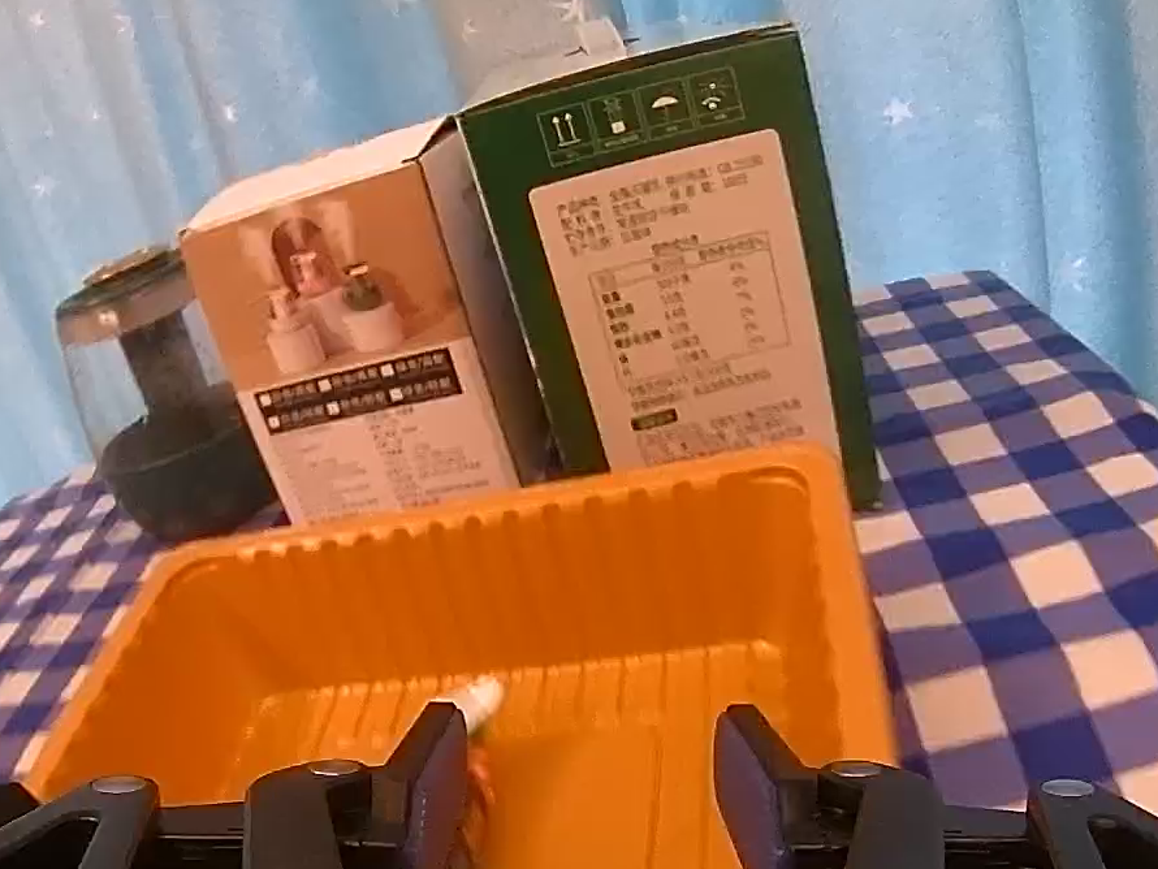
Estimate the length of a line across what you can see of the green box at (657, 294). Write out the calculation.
Real size: about 12.4 cm
Opposite edges: (521, 323), (842, 256)
Size in pixels = sqrt((842 - 521)^2 + (323 - 256)^2) = 328 px
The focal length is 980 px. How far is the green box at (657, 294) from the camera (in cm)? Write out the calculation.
Distance = focal length * real size / size in pixels = 980 * 12.4 / 328 = 37.0 cm
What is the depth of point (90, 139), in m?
0.77
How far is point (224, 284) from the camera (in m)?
0.45
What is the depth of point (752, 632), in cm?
34.2
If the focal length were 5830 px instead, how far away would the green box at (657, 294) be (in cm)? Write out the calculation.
Distance = focal length * real size / size in pixels = 5830 * 12.4 / 328 = 220.4 cm
